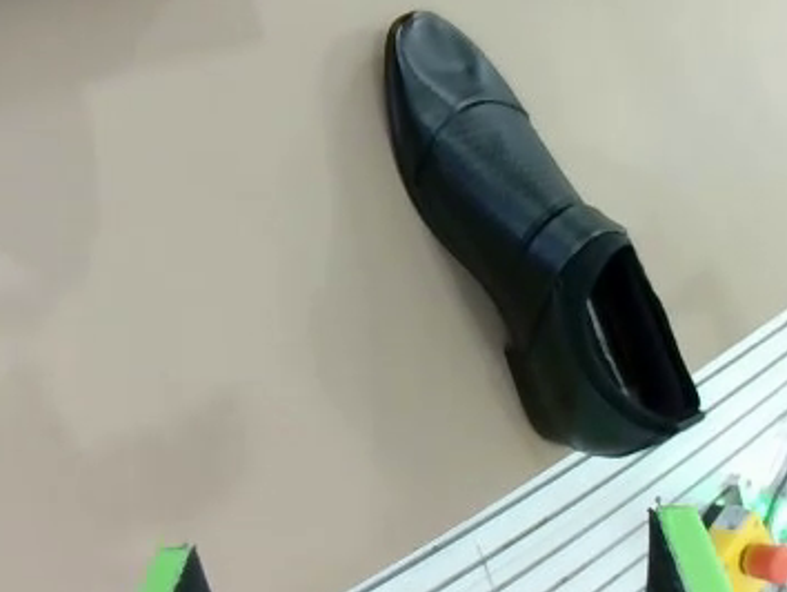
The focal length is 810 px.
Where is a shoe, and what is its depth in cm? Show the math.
Pixel: (594, 357)
Edge pixels: (409, 13), (643, 448)
Size in pixels = √((643 − 409)² + (448 − 13)²) = 494 px
Real size ≈ 26.9 cm
Distance = focal length × real size / size in pixels = 810 × 26.9 / 494 = 44.1 cm
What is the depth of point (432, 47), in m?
0.426
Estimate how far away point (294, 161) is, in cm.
41.5
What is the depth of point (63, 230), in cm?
35.5
